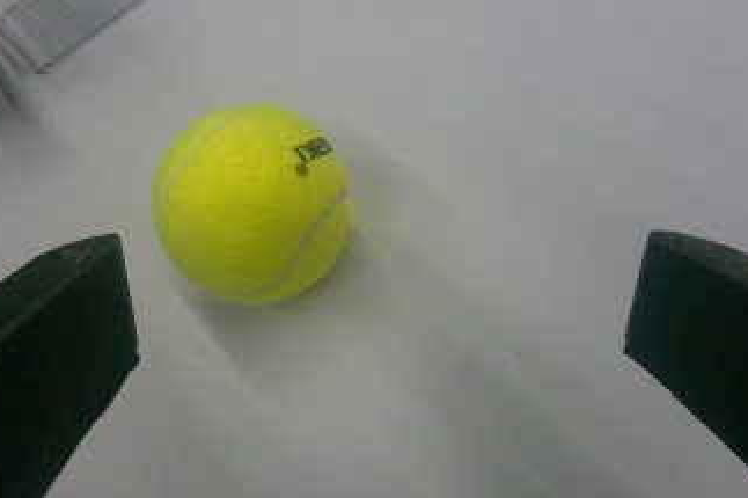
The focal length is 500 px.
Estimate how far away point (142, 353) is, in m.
0.19
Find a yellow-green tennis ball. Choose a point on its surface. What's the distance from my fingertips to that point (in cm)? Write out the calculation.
Where the fingertips would meet: pixel (383, 297), depth ≈ 11.2 cm
Yellow-green tennis ball: pixel (251, 181), depth ≈ 14.1 cm
Forward = object depth − fingertip depth = 14.1 − 11.2 = 2.9 cm
Right of the fingertips ≈ -3.5 cm
Down from the fingertips ≈ -3.0 cm
Total distance = √(forward² + right² + down²) = √(2.9² + (-3.5)² + (-3.0)²) = 5.4 cm
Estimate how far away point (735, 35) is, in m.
0.20
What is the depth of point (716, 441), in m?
0.14
